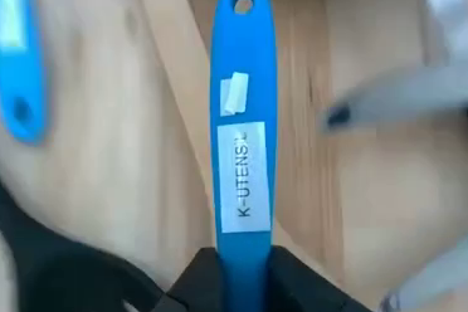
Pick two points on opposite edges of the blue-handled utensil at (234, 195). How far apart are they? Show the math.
Physical span: about 1.4 cm
Edge pixels: (214, 195), (273, 195)
Span in pixels = 273 - 214 = 59 px
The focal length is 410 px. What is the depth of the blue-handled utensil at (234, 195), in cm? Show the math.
Distance = focal length * physical span / span in pixels = 410 * 1.4 / 59 = 9.7 cm
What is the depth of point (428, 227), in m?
0.171
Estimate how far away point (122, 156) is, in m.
0.178
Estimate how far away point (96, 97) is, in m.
0.184
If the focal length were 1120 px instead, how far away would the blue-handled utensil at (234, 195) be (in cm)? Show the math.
Distance = focal length * physical span / span in pixels = 1120 * 1.4 / 59 = 26.6 cm
